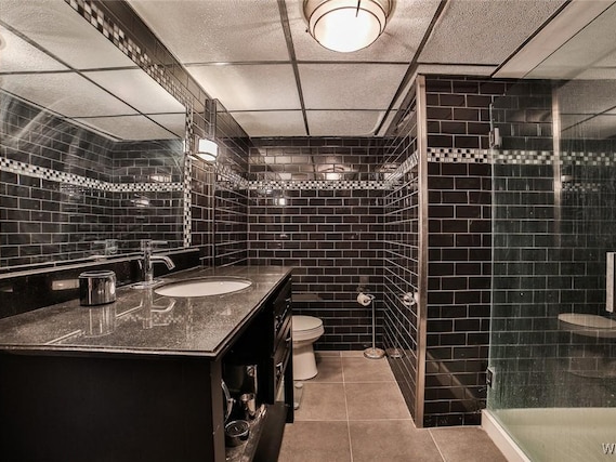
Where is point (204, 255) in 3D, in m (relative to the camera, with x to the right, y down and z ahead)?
(-0.74, 0.18, 2.12)

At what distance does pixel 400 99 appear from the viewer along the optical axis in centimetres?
215

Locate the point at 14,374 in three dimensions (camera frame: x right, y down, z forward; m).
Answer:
(-0.68, 0.33, 0.71)

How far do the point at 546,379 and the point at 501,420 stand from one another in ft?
1.29

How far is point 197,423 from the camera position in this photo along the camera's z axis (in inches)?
26.8

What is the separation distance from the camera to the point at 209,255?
2.21 metres

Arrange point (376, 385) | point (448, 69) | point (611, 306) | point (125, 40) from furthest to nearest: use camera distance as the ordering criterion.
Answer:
point (376, 385) → point (448, 69) → point (125, 40) → point (611, 306)

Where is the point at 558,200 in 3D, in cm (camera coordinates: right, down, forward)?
(126, -15, 141)

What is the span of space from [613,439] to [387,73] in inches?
81.5

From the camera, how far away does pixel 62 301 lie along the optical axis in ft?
3.51

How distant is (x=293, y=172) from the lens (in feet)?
9.81

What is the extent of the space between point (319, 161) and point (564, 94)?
6.47 ft

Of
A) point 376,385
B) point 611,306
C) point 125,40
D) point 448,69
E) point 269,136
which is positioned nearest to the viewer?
point 611,306

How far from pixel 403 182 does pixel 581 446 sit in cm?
171

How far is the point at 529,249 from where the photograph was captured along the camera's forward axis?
1.59 m

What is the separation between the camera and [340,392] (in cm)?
221

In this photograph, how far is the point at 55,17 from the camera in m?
1.05

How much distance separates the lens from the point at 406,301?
2056 millimetres

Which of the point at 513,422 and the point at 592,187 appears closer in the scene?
the point at 592,187

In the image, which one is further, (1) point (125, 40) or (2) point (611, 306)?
(1) point (125, 40)

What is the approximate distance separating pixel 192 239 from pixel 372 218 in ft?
5.73

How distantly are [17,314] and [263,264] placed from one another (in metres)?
2.11

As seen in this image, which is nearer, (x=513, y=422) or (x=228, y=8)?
(x=228, y=8)
